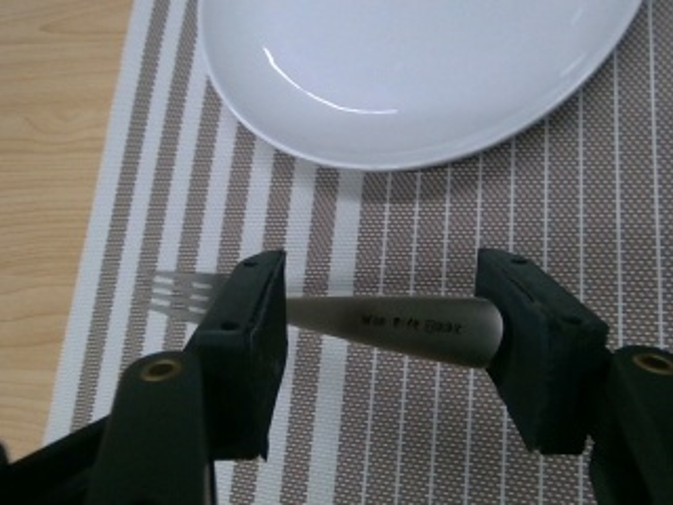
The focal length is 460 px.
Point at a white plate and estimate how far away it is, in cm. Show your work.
Position in the image: (379, 85)
Opposite edges: (215, 85), (579, 85)
Size in the image = 579 - 215 = 364 px
Physical size ~ 15.5 cm
Depth = focal length * physical size / size in the image = 460 * 15.5 / 364 = 19.6 cm
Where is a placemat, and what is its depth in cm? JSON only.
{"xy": [631, 194], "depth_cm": 17.4}
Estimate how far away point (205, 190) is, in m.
0.227
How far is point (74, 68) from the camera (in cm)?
27.1
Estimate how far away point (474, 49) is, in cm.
20.0
